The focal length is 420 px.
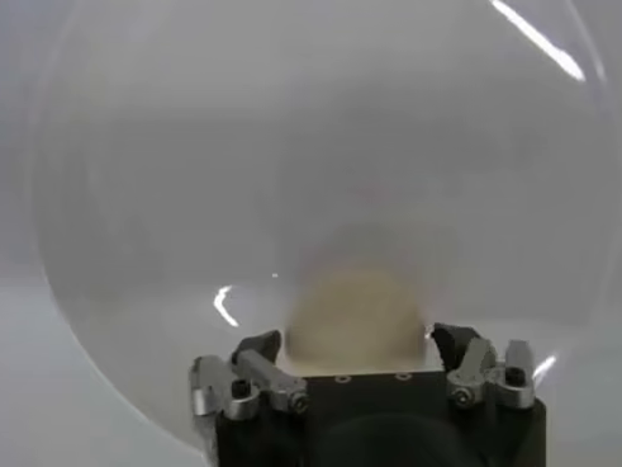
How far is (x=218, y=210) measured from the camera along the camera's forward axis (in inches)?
9.24

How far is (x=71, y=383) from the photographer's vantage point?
0.784 ft

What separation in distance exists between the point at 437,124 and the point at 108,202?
188 mm

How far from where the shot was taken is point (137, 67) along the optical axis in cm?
22.4

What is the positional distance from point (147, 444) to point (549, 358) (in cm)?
24.9

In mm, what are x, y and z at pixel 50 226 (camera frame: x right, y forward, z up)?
(-141, 233, 4)

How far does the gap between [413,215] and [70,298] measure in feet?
0.65

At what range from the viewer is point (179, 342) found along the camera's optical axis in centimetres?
23.9

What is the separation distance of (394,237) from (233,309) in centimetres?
10.1

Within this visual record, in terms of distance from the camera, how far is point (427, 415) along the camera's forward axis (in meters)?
0.14

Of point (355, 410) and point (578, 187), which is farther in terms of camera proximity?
point (578, 187)

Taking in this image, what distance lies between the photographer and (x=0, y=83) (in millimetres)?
228

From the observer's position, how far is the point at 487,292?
0.25m

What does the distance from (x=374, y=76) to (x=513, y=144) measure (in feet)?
0.30

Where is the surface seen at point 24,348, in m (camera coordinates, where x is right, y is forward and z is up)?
(-0.157, 0.237, -0.063)

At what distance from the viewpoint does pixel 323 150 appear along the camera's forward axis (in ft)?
0.77

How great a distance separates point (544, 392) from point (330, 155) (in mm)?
204

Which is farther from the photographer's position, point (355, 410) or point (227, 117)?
point (227, 117)

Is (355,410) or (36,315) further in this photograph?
(36,315)

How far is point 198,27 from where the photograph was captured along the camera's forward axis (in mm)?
225

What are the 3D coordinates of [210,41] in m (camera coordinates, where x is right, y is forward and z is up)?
(-0.053, 0.227, 0.102)
